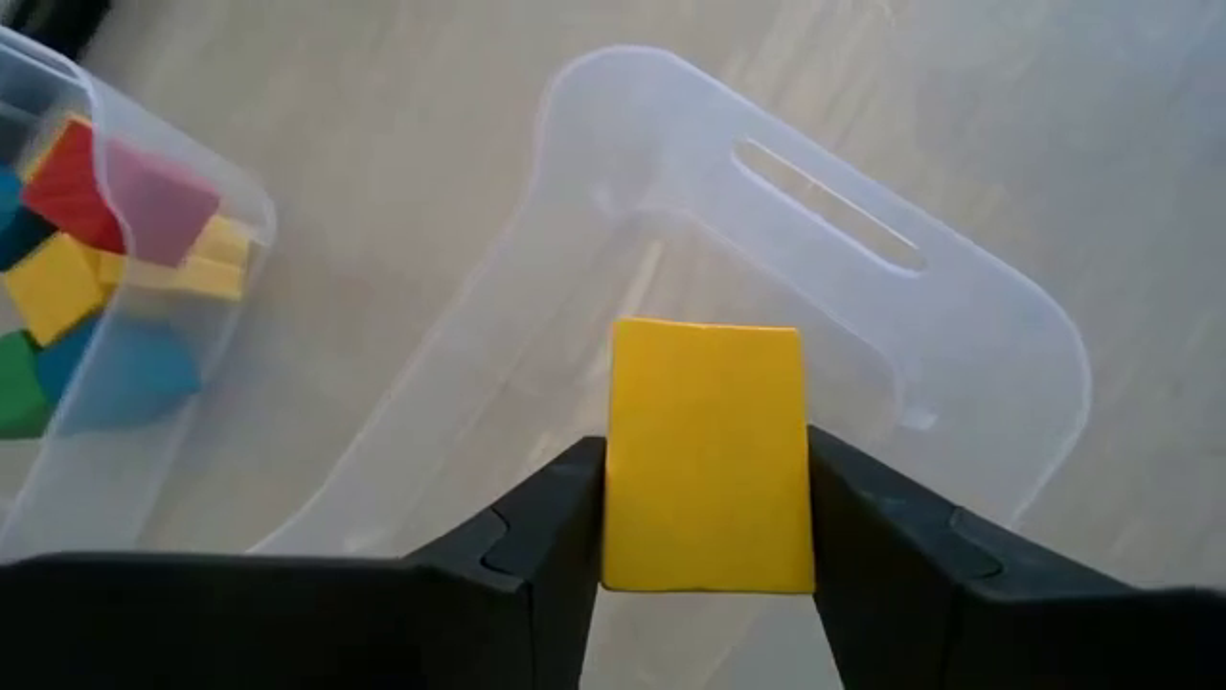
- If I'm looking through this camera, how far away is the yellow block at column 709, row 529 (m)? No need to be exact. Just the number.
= 0.09
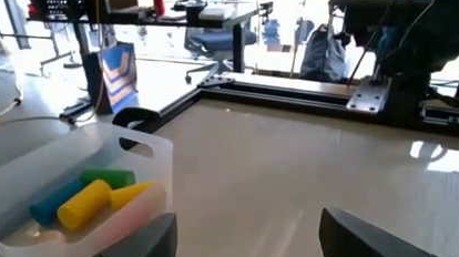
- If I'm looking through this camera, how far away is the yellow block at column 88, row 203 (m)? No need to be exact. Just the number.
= 0.38
